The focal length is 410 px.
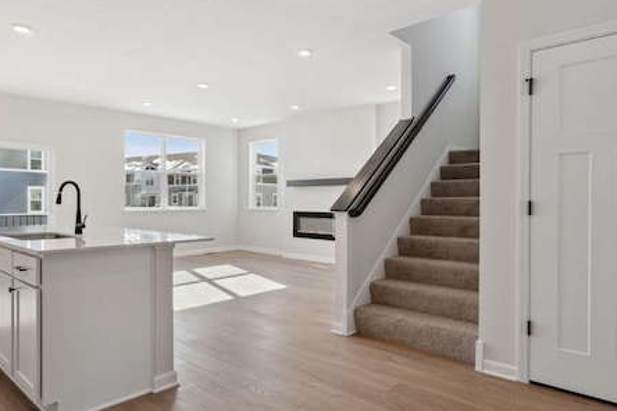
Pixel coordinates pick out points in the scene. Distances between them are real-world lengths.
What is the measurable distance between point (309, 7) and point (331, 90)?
270cm

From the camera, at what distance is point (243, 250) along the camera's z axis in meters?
8.69

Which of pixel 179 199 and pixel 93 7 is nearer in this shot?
pixel 93 7

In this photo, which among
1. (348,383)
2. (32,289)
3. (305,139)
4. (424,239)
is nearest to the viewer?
(32,289)

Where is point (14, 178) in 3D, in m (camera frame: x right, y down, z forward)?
(-4.45, -0.41, 5.83)

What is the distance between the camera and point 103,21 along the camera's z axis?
3427 mm

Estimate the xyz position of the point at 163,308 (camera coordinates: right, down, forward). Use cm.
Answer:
(-88, 63, 241)

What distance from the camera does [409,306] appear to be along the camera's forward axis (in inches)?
139

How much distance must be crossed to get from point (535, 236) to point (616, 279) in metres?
0.44

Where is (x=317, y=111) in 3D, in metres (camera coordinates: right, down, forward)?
(0.14, -1.73, 7.54)

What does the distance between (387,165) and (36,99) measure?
5.41 metres

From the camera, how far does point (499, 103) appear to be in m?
2.77

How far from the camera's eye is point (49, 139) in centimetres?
603

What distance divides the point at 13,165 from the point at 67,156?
2.48 feet

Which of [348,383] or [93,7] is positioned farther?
[93,7]

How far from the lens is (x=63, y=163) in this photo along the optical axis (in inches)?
244

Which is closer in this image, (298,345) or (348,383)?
(348,383)

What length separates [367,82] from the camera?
18.5 feet

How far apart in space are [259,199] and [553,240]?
263 inches

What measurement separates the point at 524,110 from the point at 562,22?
52cm

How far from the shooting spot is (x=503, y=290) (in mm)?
2746

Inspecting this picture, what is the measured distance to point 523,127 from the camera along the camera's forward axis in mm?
2669

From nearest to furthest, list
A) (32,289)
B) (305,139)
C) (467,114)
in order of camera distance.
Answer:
(32,289)
(467,114)
(305,139)
